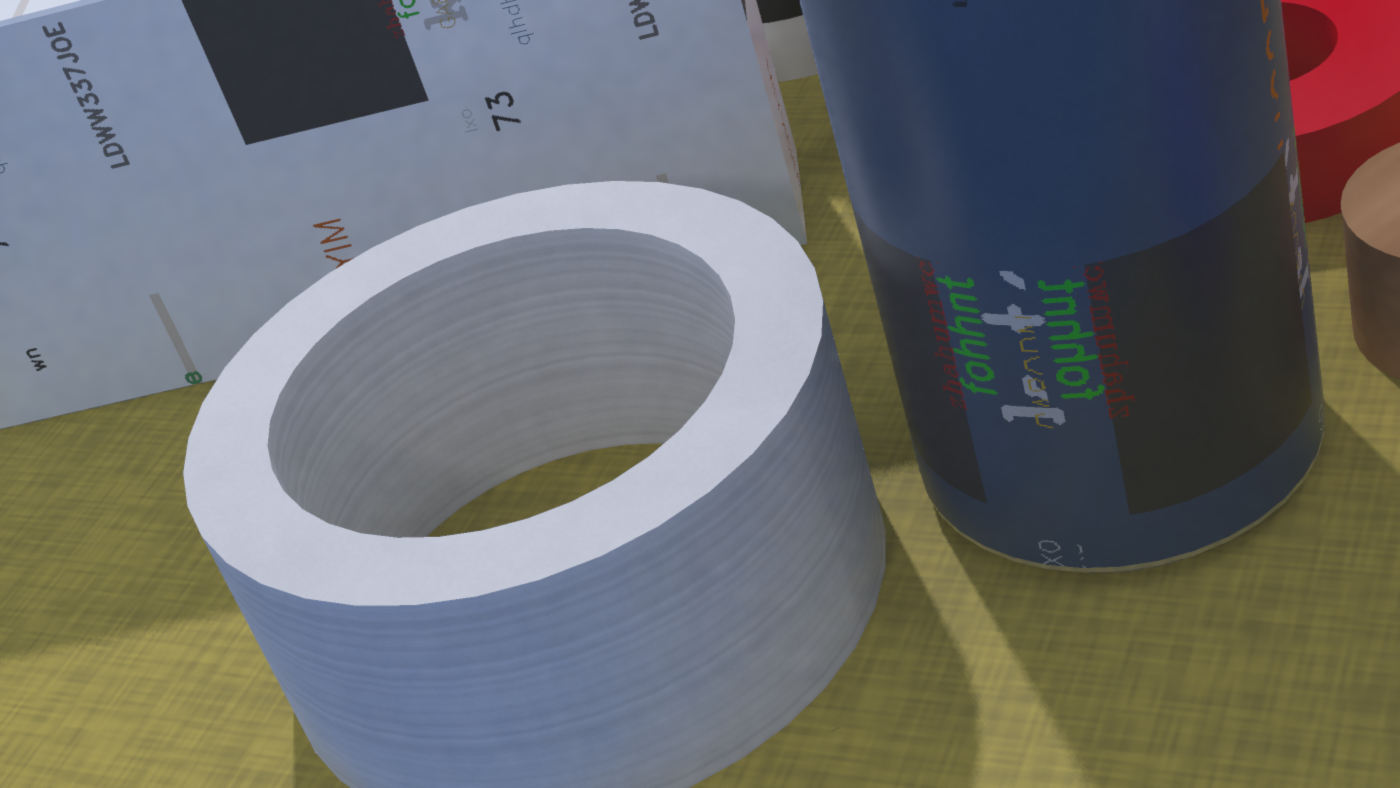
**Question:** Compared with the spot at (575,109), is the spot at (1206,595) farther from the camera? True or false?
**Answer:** False.

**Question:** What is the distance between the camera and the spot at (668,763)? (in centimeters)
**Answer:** 32.6 cm.

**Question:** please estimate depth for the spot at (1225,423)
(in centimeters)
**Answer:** 32.3 cm.

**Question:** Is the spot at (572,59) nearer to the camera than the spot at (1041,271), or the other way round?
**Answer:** The spot at (1041,271).

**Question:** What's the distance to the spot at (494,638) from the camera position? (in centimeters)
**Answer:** 30.6 cm.

